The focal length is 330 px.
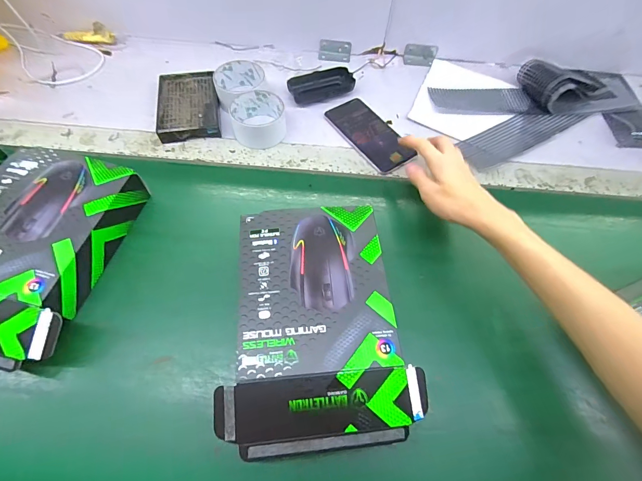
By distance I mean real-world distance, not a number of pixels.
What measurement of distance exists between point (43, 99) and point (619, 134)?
0.932 metres

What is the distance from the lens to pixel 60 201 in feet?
1.238

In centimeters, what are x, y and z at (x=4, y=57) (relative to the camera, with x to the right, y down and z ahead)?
(-55.8, -32.2, 57.6)

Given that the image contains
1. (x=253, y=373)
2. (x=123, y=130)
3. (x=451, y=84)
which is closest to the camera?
(x=253, y=373)

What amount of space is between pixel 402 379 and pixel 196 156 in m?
0.412

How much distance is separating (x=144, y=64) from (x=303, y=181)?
384mm

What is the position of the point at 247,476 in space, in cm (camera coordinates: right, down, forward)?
(-7.2, 23.0, 31.9)

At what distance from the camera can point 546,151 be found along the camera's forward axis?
0.516 metres

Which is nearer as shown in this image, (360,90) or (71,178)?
(71,178)

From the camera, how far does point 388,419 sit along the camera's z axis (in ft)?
0.995

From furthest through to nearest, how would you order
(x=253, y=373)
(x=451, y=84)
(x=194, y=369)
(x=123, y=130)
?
(x=451, y=84) > (x=123, y=130) > (x=194, y=369) > (x=253, y=373)

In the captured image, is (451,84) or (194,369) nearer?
(194,369)

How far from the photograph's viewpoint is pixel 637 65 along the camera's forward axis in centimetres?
103.4

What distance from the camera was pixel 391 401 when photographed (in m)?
0.307

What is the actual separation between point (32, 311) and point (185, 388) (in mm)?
168

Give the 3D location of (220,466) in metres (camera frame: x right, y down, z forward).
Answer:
(-0.097, 0.218, 0.315)

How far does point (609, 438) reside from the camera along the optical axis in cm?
33.4

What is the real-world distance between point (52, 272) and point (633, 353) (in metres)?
0.547

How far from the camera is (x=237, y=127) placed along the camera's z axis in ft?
1.605

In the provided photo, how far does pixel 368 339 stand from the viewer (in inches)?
12.58

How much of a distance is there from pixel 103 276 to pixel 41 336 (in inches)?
3.55

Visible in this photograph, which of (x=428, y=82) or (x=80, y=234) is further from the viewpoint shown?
(x=428, y=82)

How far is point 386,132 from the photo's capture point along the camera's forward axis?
0.523m
